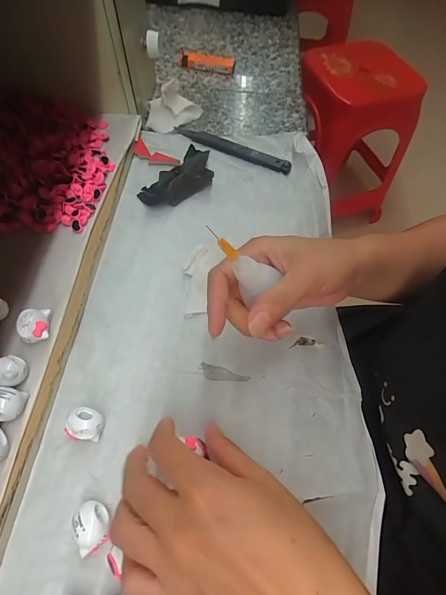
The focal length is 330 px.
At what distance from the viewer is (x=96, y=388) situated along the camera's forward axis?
25.6 cm

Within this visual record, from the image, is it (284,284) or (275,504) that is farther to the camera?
(284,284)

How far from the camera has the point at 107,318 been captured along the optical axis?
0.284m

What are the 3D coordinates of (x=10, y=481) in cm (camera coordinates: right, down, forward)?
(-13.6, 11.8, 21.5)

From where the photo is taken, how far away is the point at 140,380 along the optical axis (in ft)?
0.858

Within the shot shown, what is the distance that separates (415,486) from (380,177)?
1.212m

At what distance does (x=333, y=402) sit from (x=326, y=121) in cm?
95.8

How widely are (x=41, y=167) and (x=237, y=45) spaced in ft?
1.306

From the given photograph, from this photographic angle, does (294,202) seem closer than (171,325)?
No

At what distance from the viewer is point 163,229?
0.332m

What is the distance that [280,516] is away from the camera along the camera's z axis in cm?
15.5

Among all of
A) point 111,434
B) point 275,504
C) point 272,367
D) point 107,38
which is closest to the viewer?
point 275,504

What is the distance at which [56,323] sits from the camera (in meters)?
0.265

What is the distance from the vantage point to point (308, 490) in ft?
0.727

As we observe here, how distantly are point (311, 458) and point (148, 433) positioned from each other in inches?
4.63

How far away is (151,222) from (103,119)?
146 millimetres

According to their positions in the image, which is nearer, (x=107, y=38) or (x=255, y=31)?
(x=107, y=38)

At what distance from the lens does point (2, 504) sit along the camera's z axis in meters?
0.208

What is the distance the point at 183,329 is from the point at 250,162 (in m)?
0.220

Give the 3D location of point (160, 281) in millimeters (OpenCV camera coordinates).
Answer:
(-58, -15, 306)

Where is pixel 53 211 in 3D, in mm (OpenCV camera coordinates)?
(-159, -81, 315)

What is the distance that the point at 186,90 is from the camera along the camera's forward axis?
18.20 inches

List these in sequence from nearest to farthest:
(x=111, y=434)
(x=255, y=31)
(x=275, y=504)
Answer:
(x=275, y=504) < (x=111, y=434) < (x=255, y=31)
